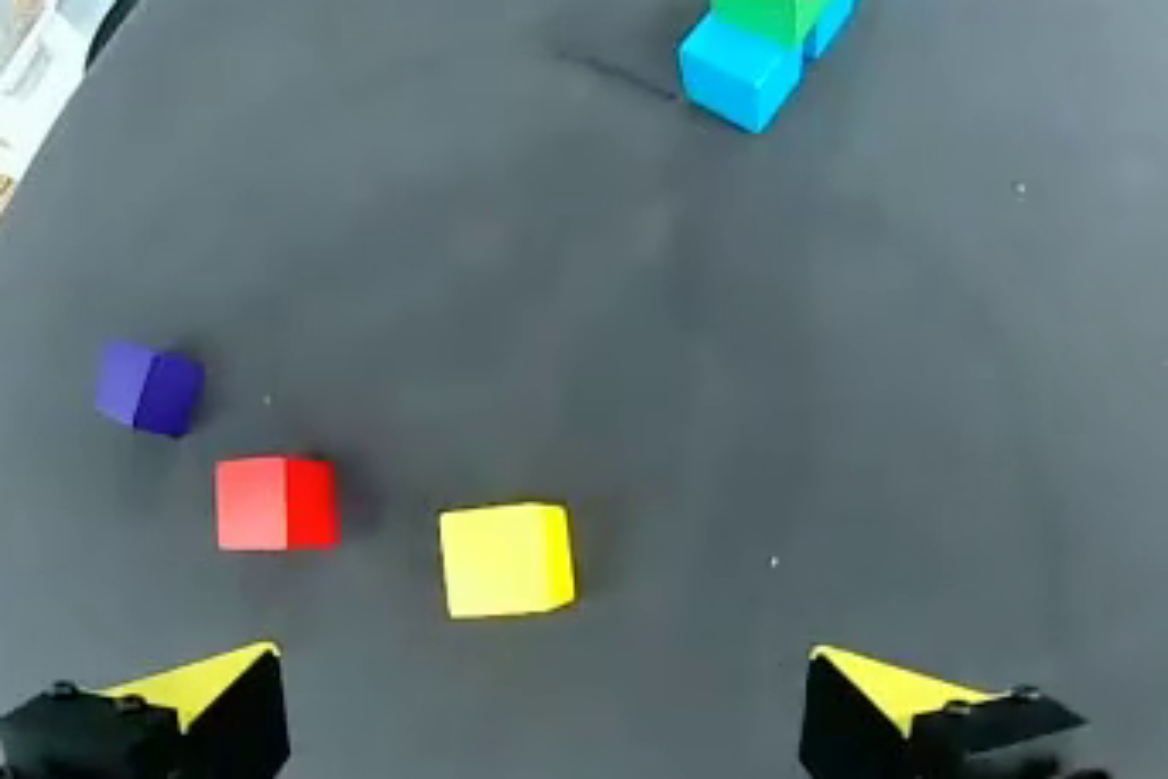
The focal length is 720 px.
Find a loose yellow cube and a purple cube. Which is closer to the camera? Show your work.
Loose yellow cube: pixel (507, 562), depth ≈ 19.2 cm
Purple cube: pixel (141, 384), depth ≈ 24.2 cm
Compare the depths: 19.2 < 24.2
Answer: loose yellow cube
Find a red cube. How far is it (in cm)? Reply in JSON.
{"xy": [271, 503], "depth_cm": 21.6}
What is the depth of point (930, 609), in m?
0.18
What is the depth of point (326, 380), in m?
0.25
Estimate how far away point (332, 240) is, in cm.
26.3
